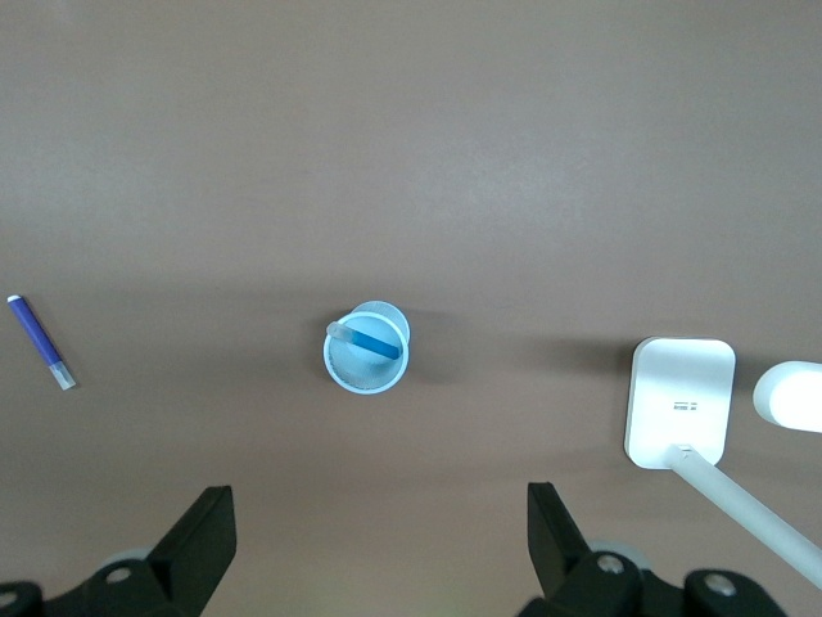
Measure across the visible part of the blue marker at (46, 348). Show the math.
Physical size ≈ 13.2 cm
Edges: (13, 296), (71, 387)
Size in pixels = sqrt((71 - 13)^2 + (387 - 296)^2) = 108 px
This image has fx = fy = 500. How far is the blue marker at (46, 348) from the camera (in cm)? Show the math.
Distance = focal length * physical size / size in pixels = 500 * 13.2 / 108 = 61.1 cm
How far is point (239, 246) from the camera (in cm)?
60.0
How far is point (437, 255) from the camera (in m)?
0.594
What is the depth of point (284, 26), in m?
0.556
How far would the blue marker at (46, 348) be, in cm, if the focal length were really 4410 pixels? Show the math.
Distance = focal length * physical size / size in pixels = 4410 * 13.2 / 108 = 539.0 cm
